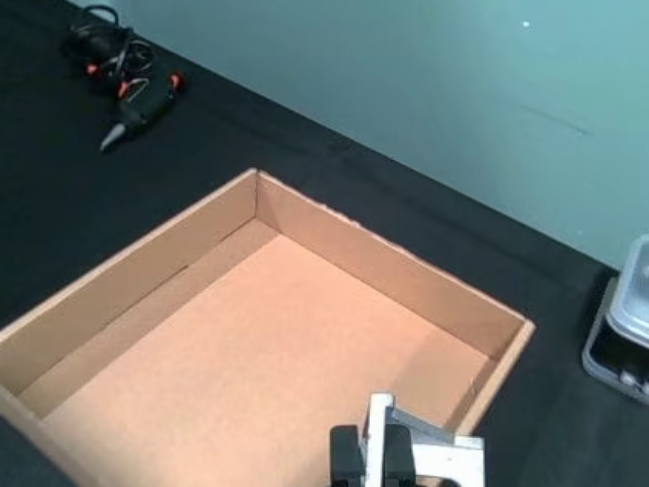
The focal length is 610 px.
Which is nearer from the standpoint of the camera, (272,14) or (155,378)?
(155,378)

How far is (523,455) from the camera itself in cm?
31.6

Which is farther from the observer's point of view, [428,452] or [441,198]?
[441,198]

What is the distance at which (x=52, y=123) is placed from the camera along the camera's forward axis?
479 millimetres

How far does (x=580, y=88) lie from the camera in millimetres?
642

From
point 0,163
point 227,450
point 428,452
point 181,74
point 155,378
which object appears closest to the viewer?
point 428,452

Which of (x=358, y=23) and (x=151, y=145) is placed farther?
(x=358, y=23)

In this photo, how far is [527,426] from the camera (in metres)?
0.33

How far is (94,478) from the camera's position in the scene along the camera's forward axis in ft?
0.80

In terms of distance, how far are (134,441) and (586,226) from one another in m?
0.60

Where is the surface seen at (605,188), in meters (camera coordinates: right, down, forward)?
(0.320, -0.063, 0.685)

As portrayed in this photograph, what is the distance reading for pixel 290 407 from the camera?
31.8 centimetres

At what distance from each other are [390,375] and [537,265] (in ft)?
0.50

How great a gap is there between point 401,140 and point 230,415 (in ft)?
1.92

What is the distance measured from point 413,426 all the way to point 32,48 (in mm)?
550

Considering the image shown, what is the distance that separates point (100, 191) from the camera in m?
0.43

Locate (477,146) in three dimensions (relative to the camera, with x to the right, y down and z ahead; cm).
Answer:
(19.3, -12.2, 75.8)

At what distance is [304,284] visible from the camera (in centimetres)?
38.2

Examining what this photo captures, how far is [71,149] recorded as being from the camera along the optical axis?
457 mm

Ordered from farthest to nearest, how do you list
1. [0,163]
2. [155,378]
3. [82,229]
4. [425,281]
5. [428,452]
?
[0,163]
[82,229]
[425,281]
[155,378]
[428,452]

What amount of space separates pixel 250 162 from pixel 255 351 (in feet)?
0.59

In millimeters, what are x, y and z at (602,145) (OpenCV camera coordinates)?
(305, -108, 660)

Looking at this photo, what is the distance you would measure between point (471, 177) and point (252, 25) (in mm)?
390
